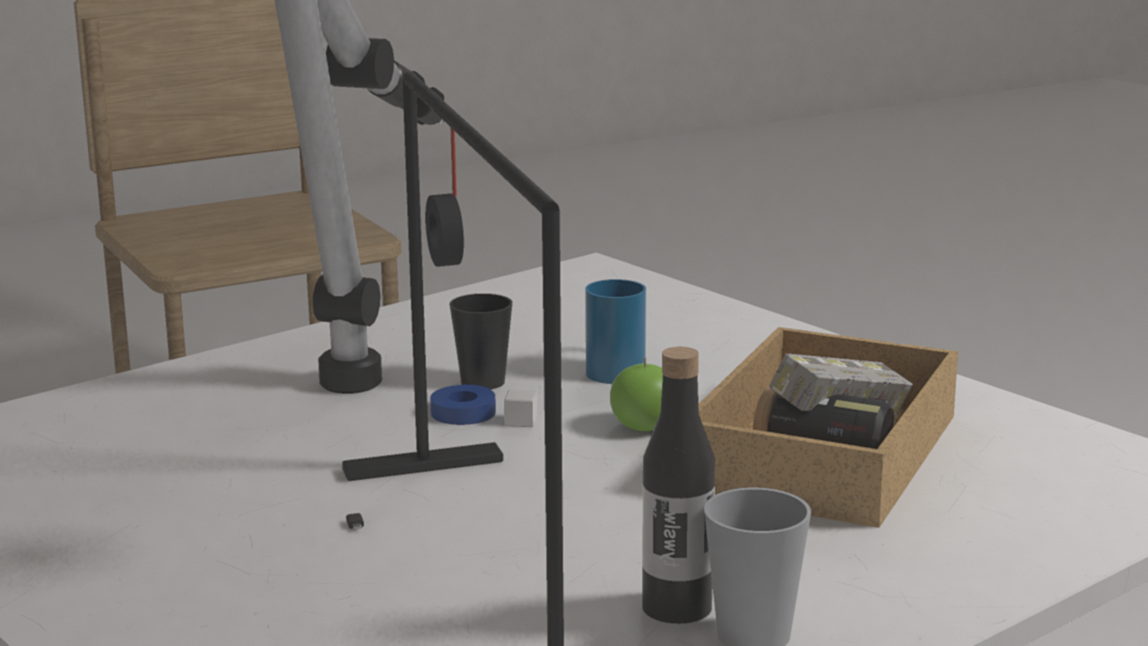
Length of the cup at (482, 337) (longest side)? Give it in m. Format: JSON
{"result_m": 0.11}
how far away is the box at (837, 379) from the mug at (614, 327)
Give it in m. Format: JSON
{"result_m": 0.33}
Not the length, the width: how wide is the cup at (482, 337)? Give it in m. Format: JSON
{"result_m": 0.06}
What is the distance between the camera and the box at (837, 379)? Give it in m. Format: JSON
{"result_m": 1.79}
